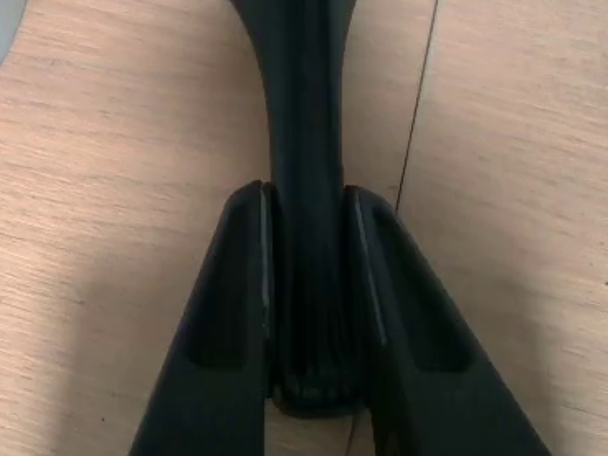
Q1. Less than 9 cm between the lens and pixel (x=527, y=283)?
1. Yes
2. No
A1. 2. No

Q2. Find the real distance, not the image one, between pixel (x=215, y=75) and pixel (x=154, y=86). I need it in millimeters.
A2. 16 mm

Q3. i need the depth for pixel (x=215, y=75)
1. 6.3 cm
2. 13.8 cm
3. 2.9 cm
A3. 2. 13.8 cm

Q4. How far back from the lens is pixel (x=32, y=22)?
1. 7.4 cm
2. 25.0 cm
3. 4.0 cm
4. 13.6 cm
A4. 4. 13.6 cm

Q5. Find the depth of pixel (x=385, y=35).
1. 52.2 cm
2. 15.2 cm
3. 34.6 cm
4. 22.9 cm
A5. 2. 15.2 cm

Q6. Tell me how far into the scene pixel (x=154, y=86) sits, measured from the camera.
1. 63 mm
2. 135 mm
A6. 2. 135 mm

